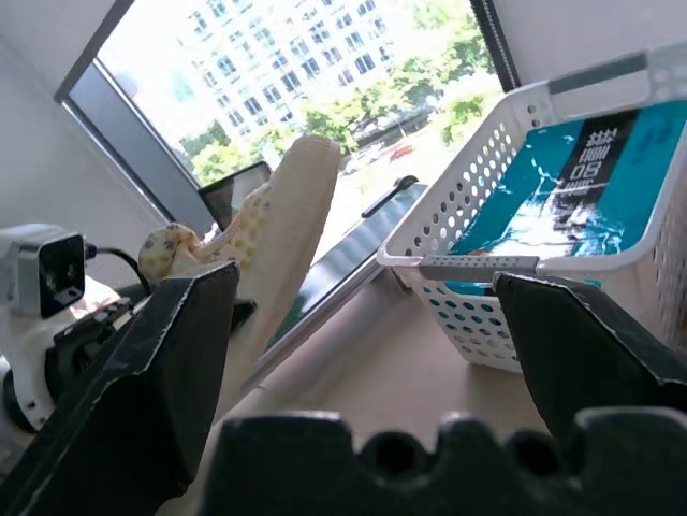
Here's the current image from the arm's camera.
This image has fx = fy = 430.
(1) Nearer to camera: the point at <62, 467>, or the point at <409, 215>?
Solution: the point at <62, 467>
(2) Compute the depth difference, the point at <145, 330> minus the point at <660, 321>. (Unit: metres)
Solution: -0.171 m
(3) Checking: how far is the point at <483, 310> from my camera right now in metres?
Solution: 0.301 m
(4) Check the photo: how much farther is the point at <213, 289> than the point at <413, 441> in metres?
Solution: 0.032 m
